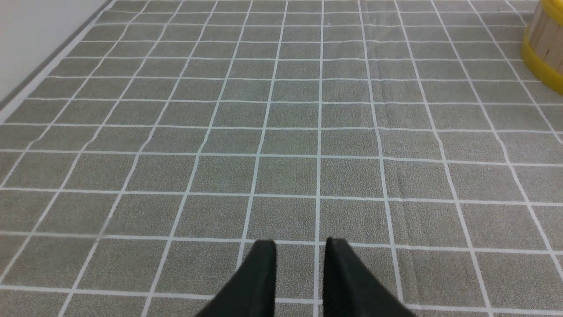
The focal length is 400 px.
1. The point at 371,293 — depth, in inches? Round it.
Somewhere near 3 in.
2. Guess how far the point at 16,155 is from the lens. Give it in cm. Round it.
It's 33 cm away.
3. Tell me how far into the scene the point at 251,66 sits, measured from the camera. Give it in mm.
The depth is 422 mm.
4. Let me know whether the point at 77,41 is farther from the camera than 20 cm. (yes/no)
yes
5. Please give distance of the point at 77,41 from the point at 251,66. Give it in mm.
Straight line: 223 mm.
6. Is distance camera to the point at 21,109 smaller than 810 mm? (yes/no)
yes
